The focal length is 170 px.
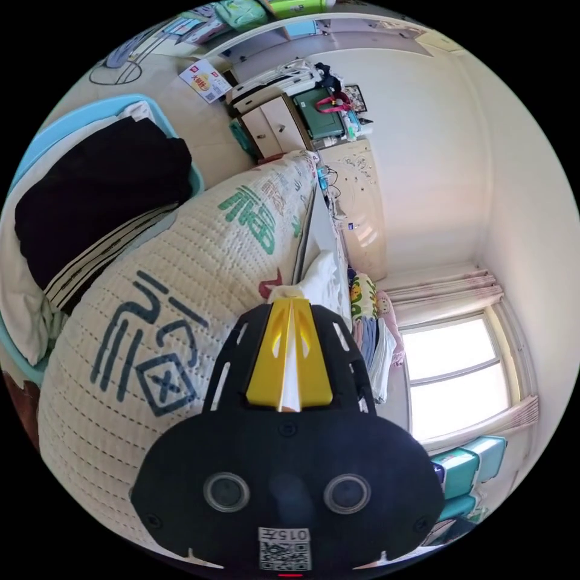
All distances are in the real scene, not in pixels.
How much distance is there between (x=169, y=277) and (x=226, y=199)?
4.63 inches

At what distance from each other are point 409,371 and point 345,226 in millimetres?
1747

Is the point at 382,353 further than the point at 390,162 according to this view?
No

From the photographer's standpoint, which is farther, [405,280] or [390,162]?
[405,280]

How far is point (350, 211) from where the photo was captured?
1626 mm

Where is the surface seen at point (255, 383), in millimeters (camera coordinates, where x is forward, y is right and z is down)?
(65, -16, 37)

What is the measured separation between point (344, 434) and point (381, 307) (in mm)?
1752

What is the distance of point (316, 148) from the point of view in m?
1.129

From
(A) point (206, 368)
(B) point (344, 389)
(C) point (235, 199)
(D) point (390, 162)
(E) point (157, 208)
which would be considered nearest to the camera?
(B) point (344, 389)

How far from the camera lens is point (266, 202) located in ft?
0.740

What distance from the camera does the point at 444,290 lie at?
162.4 cm

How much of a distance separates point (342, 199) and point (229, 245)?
1.772m

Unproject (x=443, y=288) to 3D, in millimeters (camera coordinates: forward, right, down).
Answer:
(1648, 1924, -86)

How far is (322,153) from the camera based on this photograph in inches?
47.43

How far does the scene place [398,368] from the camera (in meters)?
1.464

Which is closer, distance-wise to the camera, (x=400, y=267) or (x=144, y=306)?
(x=144, y=306)

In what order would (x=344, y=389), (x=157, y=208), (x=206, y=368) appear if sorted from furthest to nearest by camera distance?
(x=157, y=208)
(x=206, y=368)
(x=344, y=389)

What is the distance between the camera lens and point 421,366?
152.4 cm

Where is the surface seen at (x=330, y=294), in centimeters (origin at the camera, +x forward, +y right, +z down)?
(42.5, 9.6, -0.2)

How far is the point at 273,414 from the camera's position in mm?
50

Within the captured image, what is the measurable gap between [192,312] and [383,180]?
199.7 cm

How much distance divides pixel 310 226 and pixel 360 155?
1.530 metres

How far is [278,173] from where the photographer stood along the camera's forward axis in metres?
0.334
